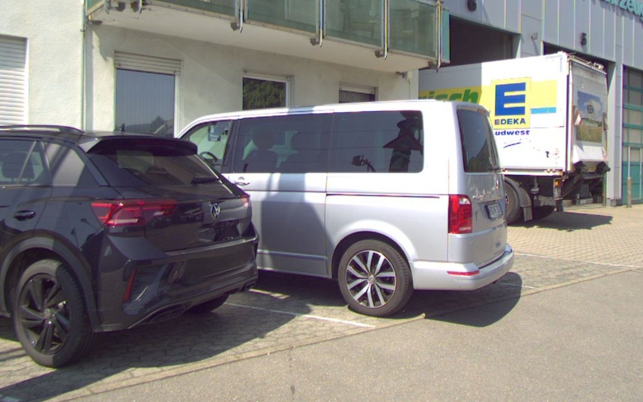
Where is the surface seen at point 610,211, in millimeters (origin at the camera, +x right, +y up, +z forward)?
(8399, -285, 16786)

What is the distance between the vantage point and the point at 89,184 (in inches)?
138

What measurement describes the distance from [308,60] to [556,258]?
5.18 m

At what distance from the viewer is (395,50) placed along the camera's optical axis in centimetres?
973

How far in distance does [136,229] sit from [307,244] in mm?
2234

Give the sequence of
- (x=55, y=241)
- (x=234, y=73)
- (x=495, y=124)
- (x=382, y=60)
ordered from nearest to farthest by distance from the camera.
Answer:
(x=55, y=241) → (x=495, y=124) → (x=234, y=73) → (x=382, y=60)

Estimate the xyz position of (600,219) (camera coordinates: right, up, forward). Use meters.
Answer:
(7.08, -0.43, 14.63)

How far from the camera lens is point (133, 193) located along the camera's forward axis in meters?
3.41

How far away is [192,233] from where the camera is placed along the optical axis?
3793 millimetres

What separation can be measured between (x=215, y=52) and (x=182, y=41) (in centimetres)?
58

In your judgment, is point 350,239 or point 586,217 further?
point 586,217

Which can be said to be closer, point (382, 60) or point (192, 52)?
point (192, 52)

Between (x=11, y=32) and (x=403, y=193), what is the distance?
5465mm

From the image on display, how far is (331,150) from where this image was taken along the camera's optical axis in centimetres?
525

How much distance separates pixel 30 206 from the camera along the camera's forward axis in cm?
361

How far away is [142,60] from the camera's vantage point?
808 centimetres

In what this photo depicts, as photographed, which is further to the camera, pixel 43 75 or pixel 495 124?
pixel 43 75

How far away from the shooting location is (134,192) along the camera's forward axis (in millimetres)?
3467

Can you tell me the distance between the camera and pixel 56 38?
23.5 feet

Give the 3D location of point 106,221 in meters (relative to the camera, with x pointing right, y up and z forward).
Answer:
(-1.33, -0.12, 3.36)

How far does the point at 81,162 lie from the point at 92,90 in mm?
4419

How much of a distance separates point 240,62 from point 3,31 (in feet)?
11.8

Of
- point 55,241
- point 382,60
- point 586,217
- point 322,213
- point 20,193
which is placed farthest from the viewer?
point 586,217
